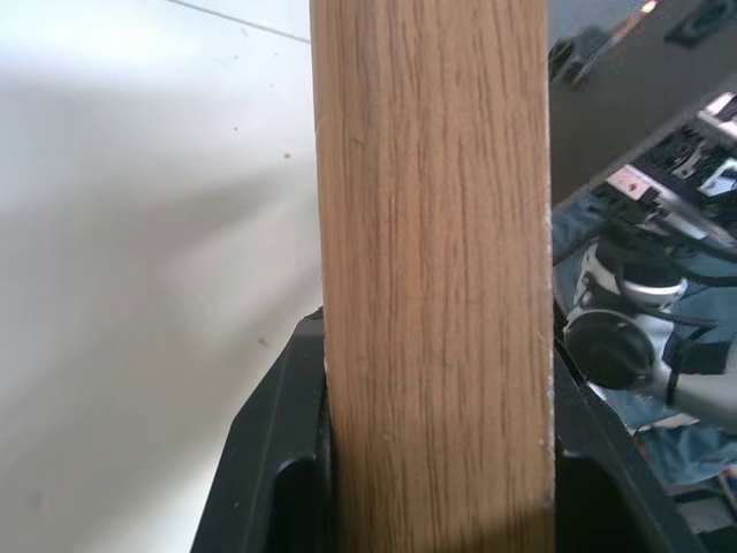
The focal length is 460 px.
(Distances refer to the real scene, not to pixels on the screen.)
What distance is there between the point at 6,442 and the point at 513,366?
0.14 meters

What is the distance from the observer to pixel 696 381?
337mm

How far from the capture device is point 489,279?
61mm

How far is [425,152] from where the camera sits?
62 mm

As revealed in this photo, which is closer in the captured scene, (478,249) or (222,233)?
(478,249)

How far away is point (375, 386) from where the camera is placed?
2.42 inches

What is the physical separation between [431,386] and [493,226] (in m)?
0.02

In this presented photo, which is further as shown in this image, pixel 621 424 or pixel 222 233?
pixel 222 233

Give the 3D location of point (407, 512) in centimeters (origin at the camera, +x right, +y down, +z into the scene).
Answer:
(0.5, 3.2, 6.1)

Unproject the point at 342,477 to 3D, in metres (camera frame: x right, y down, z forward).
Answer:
(-0.004, 0.028, 0.064)

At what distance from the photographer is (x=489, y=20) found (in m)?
0.06

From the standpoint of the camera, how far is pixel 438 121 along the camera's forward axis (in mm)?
62

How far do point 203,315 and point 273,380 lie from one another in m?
0.14

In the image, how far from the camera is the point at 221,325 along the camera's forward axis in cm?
20.8

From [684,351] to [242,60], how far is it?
39.3cm

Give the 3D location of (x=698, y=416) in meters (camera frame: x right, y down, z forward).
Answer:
(0.252, 0.106, 0.342)

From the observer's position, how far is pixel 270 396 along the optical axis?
0.07m

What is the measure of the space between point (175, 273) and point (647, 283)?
0.32 meters

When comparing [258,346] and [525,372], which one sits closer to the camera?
[525,372]

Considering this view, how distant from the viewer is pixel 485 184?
0.06 metres
